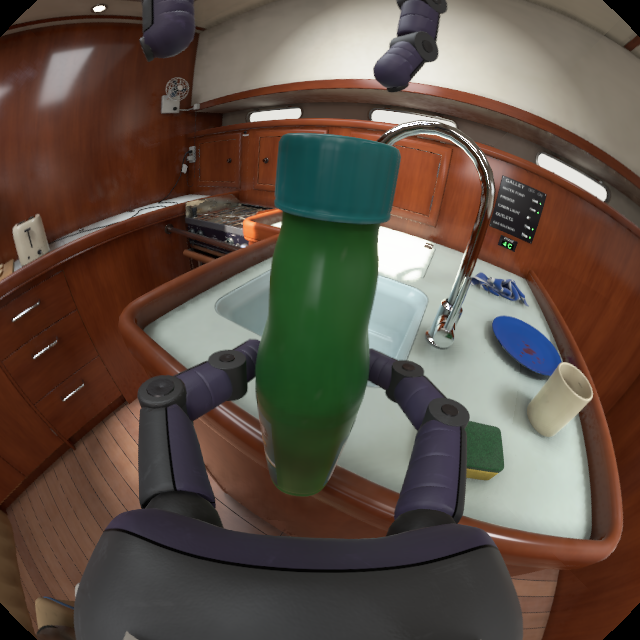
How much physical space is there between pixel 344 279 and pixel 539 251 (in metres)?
1.14

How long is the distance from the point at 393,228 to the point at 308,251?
1.09 meters

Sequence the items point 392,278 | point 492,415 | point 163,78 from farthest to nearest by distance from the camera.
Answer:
point 163,78
point 392,278
point 492,415

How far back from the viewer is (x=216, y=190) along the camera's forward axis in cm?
143.0

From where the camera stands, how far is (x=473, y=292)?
634 millimetres

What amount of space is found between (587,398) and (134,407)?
175.9cm

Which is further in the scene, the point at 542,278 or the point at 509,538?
the point at 542,278

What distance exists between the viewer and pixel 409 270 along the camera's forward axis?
0.69 metres

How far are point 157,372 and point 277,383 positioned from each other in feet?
0.89

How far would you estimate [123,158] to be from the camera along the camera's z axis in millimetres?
997

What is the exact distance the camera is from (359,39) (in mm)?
622

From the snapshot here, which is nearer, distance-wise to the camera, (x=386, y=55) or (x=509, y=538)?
(x=386, y=55)

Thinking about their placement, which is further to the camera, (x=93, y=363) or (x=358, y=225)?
(x=93, y=363)

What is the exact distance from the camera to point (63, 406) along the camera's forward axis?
743 mm

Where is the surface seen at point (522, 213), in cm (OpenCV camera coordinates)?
(78.5, -41.3, 72.0)

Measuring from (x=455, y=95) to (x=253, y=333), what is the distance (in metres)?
1.09

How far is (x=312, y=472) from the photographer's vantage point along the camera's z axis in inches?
4.98

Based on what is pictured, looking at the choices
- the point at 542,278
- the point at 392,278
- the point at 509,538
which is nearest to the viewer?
the point at 509,538

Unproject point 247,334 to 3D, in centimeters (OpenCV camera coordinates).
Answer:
(-11.8, 2.4, 40.7)

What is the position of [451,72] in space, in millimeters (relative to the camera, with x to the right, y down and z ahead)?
(506, -953, 564)

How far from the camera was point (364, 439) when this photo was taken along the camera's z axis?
0.28 metres

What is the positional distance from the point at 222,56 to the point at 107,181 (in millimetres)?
1026

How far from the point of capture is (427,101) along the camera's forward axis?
30.07 inches
